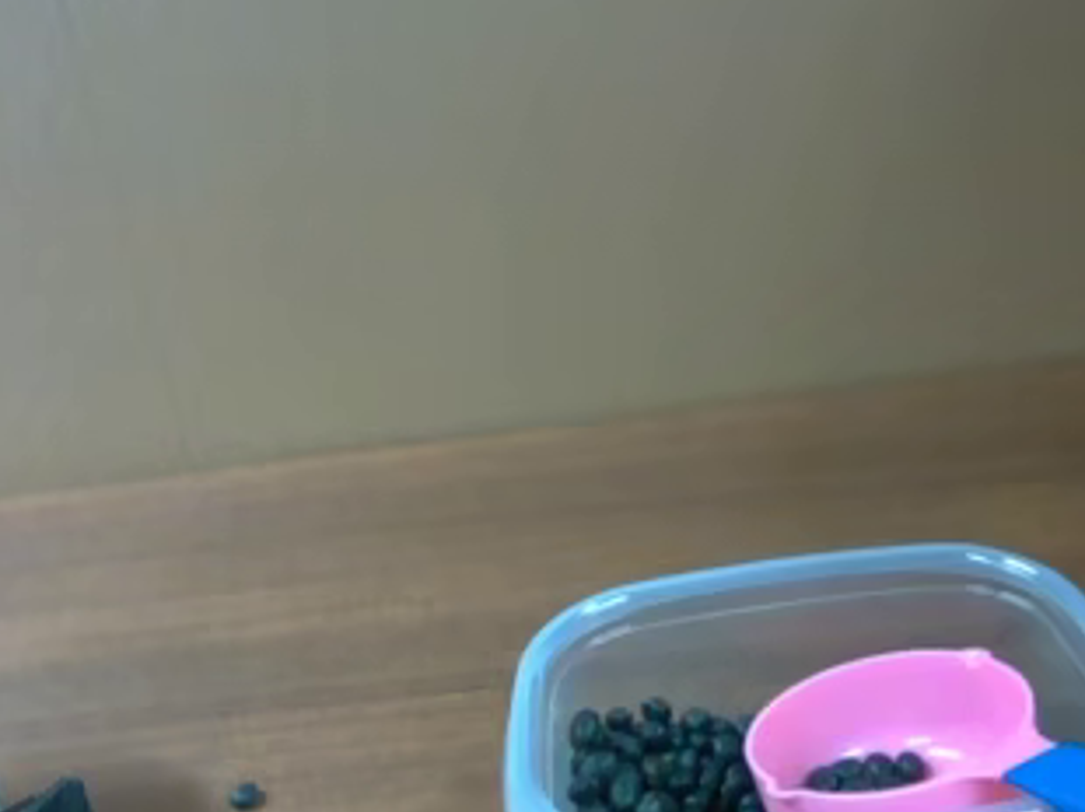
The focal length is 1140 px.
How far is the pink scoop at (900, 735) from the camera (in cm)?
30.6
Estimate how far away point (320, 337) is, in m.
0.612
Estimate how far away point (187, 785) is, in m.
0.395
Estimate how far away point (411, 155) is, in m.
0.573
